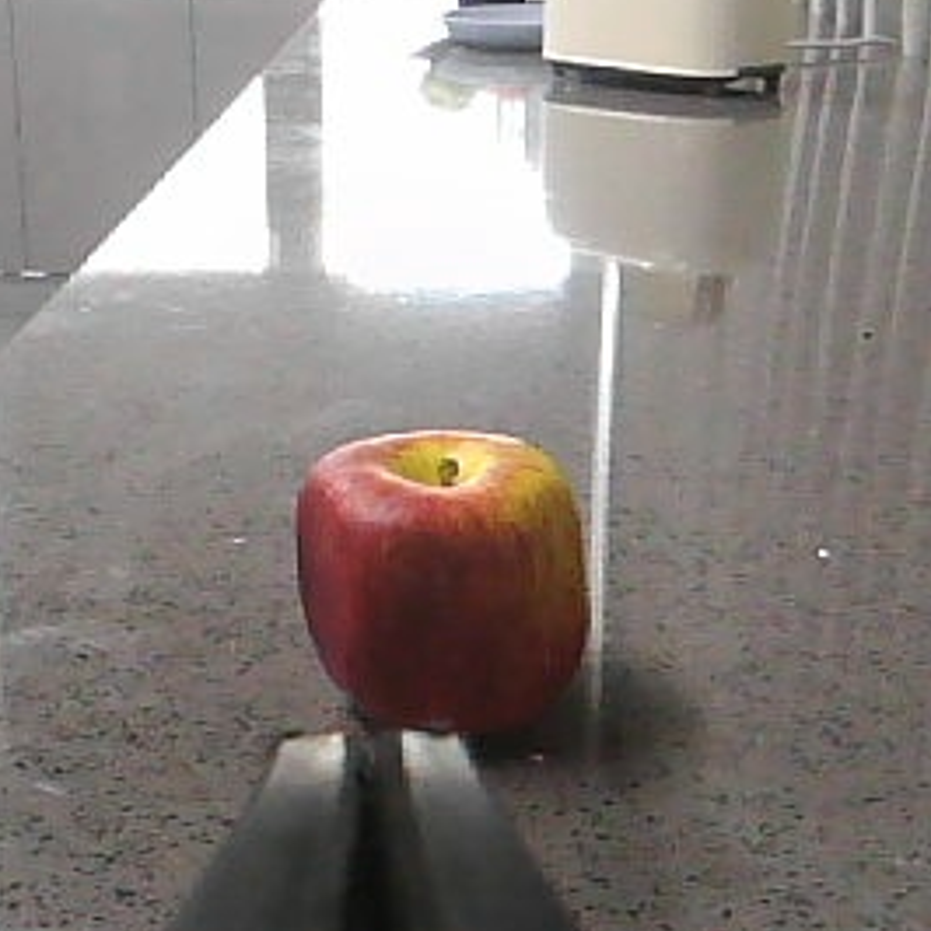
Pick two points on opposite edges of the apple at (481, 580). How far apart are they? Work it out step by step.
Real size ≈ 6.5 cm
Edge pixels: (302, 590), (582, 575)
Size in the image = √((582 - 302)² + (590 - 575)²) = 280 px
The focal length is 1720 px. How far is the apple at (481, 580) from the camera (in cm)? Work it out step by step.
Depth = focal length × real size / size in the image = 1720 × 6.5 / 280 = 39.9 cm
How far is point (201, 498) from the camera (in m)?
0.56
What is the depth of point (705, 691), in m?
0.43
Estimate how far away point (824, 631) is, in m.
0.46
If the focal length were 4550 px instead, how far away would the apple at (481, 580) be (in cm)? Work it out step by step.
Depth = focal length × real size / size in the image = 4550 × 6.5 / 280 = 105.6 cm
